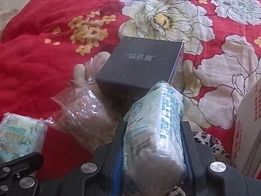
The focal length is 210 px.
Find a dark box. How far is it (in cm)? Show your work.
Pixel: (141, 63)
Edges: (100, 89), (183, 44)
Size in the image = √((183 − 100)² + (89 − 44)²) = 94 px
Physical size ≈ 10.1 cm
Depth = focal length × physical size / size in the image = 210 × 10.1 / 94 = 22.6 cm
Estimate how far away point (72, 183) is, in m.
0.068
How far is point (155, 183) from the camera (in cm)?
8.4
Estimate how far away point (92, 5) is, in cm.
38.3
